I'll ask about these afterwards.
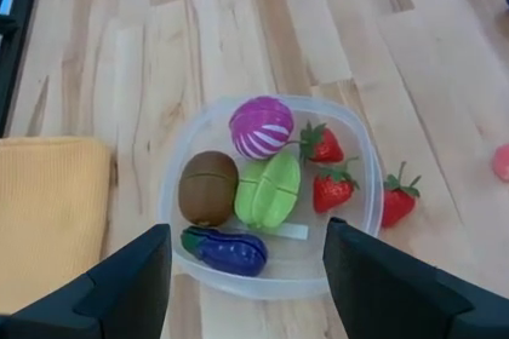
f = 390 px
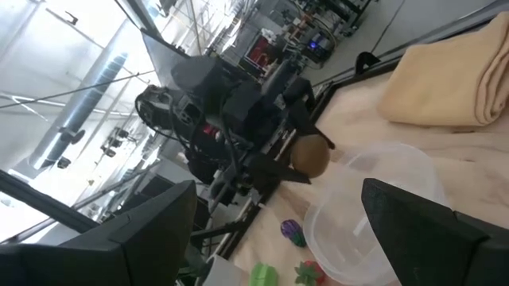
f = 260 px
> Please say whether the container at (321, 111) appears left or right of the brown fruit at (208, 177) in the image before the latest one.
Right.
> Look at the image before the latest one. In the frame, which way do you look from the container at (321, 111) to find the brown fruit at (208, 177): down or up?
Down.
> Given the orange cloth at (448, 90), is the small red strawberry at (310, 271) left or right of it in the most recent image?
Left.
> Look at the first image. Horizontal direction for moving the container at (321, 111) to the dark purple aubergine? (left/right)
Left.
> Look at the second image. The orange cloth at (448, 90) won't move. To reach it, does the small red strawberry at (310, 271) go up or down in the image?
Up.
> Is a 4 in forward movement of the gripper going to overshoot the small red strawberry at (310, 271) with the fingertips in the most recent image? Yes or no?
No.
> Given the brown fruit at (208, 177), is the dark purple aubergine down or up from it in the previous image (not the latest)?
Down.
